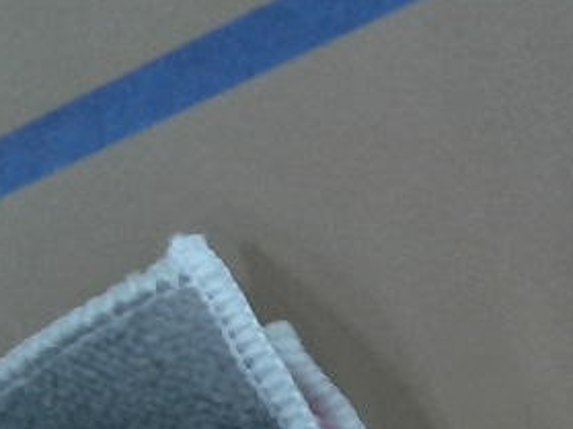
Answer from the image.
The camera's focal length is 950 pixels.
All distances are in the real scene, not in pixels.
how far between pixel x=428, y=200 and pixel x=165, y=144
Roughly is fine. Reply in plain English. That's roughly 5 centimeters.
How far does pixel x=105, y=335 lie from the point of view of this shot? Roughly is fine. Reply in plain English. Depth: 16 centimeters.
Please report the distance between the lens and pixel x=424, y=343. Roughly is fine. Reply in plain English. Pixel x=424, y=343 sits about 15 centimeters away.
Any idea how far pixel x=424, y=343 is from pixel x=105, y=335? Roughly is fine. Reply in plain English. Estimated: 5 centimeters.
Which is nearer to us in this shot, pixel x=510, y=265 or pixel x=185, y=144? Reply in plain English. Pixel x=510, y=265 is closer to the camera.
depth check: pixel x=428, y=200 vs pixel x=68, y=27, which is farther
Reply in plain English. Pixel x=68, y=27 is the farther one.
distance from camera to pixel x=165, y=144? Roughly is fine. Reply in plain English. Roughly 17 centimeters from the viewpoint.
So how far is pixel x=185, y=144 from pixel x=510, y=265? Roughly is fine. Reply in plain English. I get 6 centimeters.
